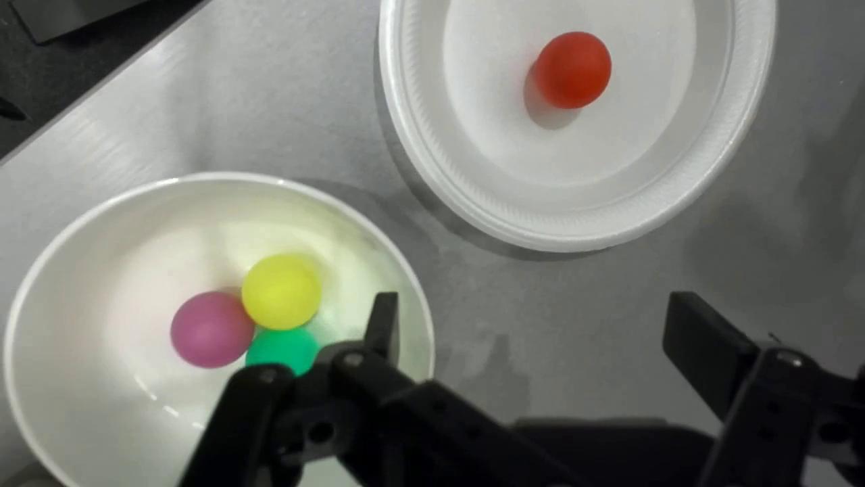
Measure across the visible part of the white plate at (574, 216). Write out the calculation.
True span ≈ 20.5 cm
Edges: (394, 126), (749, 126)
Apparent span = 749 - 394 = 355 px
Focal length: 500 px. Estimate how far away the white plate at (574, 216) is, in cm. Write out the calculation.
Distance from the camera = focal length * true span / apparent span = 500 * 20.5 / 355 = 28.9 cm
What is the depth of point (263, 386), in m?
0.10
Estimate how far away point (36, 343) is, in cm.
21.4
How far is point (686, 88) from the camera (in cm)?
29.9
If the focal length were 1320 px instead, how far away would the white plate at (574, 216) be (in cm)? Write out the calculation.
Distance from the camera = focal length * true span / apparent span = 1320 * 20.5 / 355 = 76.2 cm
